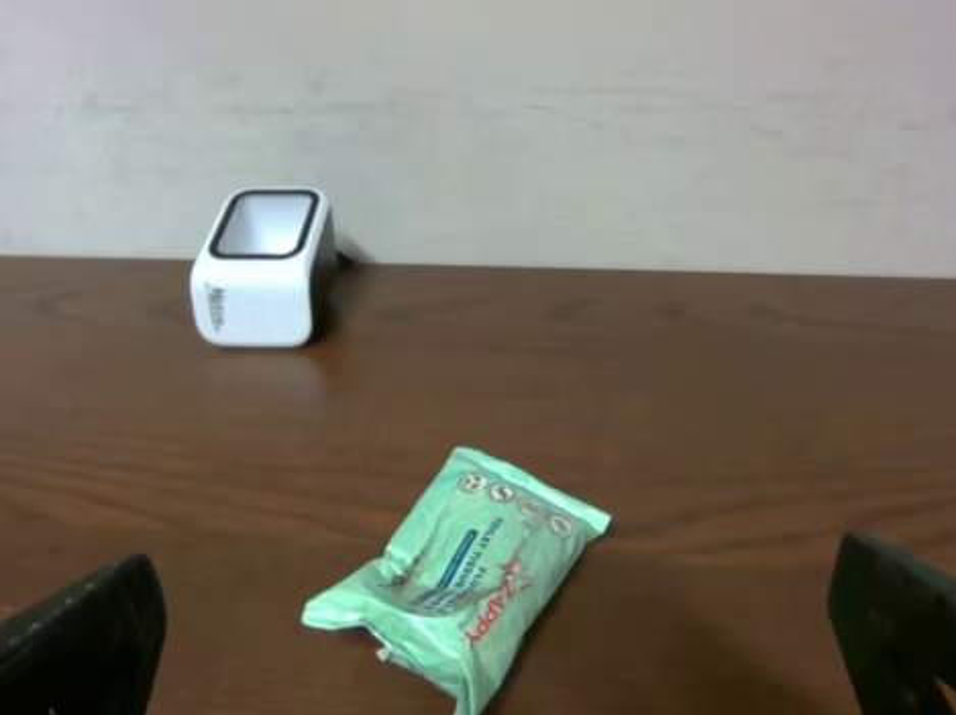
> Estimate the left/right move needed to align the gripper with the green pack at pixel <445, 599>. Answer in cm. Answer in JSON. Count left as positive.
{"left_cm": 1.5}
> What is the depth gap between the gripper fingertips and the green pack at pixel <445, 599>, along the approach direction only? Answer in cm. Answer in JSON.
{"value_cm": 12.4}
